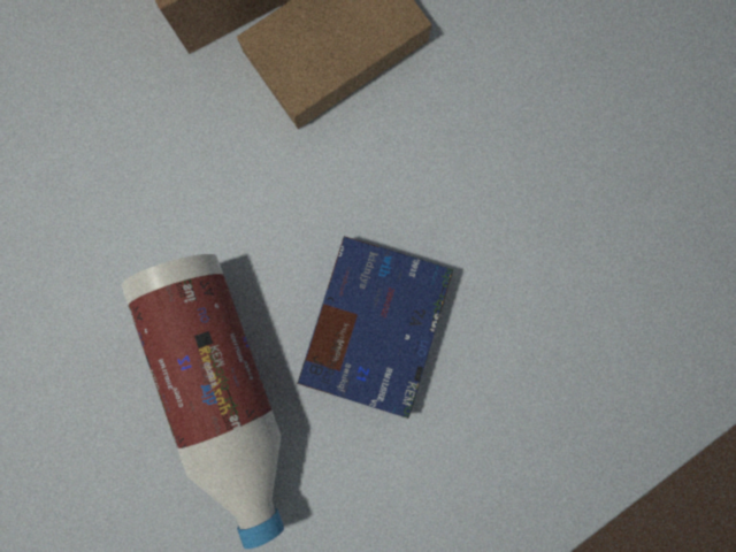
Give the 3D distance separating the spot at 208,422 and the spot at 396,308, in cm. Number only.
15.2
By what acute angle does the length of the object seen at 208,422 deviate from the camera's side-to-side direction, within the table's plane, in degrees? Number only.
69
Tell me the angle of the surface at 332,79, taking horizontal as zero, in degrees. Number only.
0
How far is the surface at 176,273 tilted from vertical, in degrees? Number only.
68
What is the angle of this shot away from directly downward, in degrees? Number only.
4
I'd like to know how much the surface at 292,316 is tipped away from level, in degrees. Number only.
0
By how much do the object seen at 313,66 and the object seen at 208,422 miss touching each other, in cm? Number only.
11.9
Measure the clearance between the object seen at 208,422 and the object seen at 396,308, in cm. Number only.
2.3
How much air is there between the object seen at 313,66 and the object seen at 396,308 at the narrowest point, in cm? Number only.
9.7
